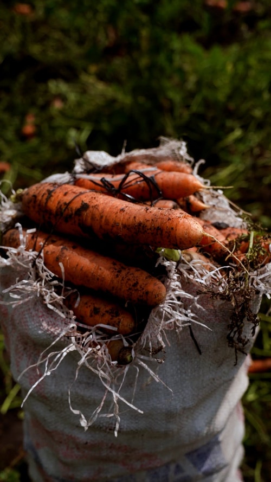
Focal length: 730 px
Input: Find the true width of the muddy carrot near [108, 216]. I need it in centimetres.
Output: Just about 4cm.
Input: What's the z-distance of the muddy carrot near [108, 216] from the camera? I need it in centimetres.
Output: Roughly 73cm from the viewpoint.
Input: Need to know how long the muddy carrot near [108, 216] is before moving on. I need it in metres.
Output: Around 0.18m long.
